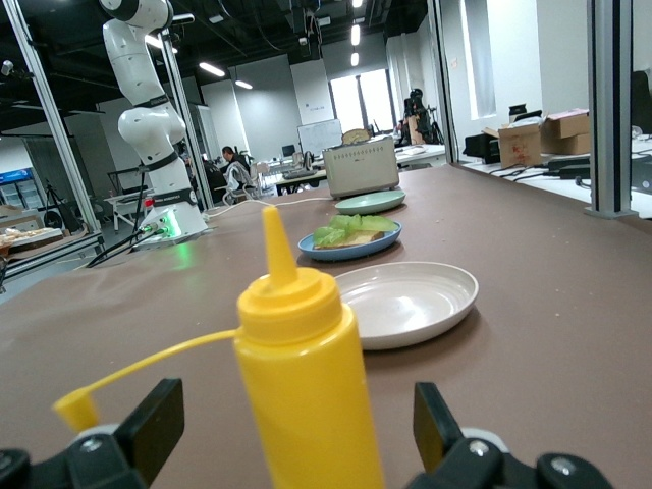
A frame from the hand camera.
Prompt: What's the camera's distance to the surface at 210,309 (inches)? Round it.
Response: It's roughly 23 in from the lens.

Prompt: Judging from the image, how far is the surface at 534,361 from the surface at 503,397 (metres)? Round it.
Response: It's about 0.06 m.

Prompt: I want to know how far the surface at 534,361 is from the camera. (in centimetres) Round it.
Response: About 31 cm from the camera.

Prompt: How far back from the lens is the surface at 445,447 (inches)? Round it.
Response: About 4 in from the camera.

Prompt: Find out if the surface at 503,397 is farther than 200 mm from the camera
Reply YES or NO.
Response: YES

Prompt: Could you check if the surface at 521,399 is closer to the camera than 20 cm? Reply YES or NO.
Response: NO

